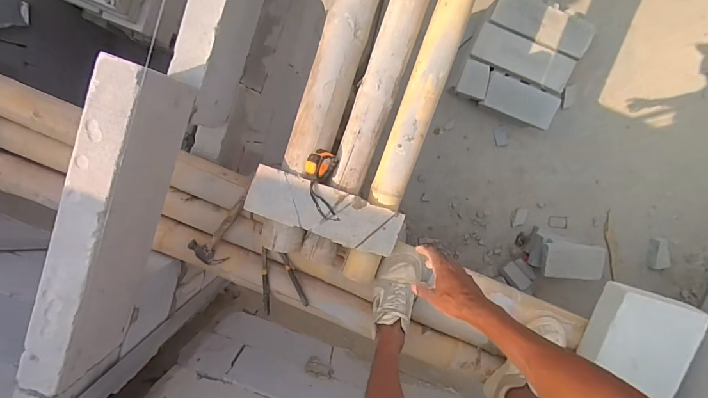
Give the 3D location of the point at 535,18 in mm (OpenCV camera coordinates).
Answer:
(1113, -1105, 2275)

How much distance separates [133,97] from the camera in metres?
0.592

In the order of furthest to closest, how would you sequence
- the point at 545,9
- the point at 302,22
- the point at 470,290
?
1. the point at 545,9
2. the point at 302,22
3. the point at 470,290

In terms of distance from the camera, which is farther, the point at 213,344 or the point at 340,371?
the point at 340,371

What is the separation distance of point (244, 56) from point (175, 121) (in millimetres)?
307

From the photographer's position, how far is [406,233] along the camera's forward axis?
2.887 m

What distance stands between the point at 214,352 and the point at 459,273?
3.132ft

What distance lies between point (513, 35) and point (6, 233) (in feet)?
8.860

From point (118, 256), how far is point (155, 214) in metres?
0.120

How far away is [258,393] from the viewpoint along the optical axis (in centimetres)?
110.0

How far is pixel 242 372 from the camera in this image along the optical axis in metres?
1.157

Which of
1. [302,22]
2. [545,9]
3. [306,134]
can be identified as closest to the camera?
[306,134]

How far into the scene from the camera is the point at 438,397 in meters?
1.388

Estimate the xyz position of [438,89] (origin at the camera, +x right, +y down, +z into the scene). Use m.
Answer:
(0.183, -0.236, 0.802)

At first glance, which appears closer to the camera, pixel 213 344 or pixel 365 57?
pixel 365 57

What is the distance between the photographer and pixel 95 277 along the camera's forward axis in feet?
2.160

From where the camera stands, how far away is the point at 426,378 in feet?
4.622

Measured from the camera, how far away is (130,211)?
2.276ft

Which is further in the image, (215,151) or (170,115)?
(215,151)

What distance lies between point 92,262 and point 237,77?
21.97 inches

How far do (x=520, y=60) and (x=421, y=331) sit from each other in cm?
203.7

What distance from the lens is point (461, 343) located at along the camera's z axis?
100.5 centimetres

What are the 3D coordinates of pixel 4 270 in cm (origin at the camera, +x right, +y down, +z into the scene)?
(-111.1, 22.9, 117.8)
